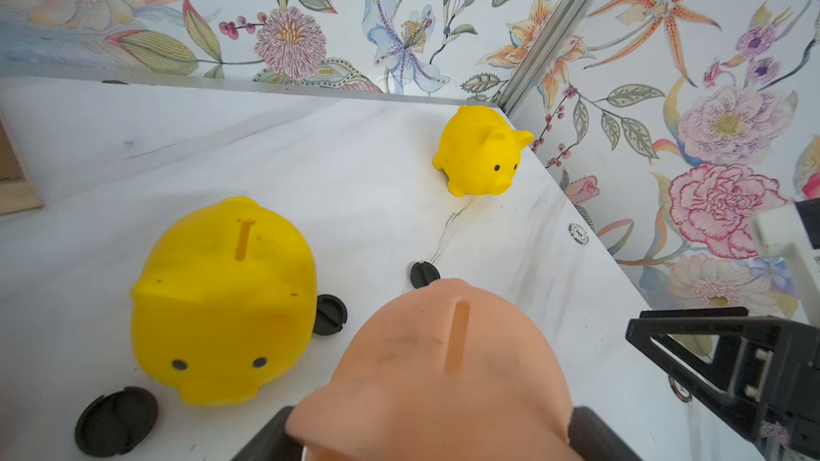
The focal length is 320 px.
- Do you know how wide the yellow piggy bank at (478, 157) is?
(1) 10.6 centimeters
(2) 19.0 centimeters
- 1
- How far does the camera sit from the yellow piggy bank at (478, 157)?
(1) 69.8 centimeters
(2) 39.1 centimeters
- 2
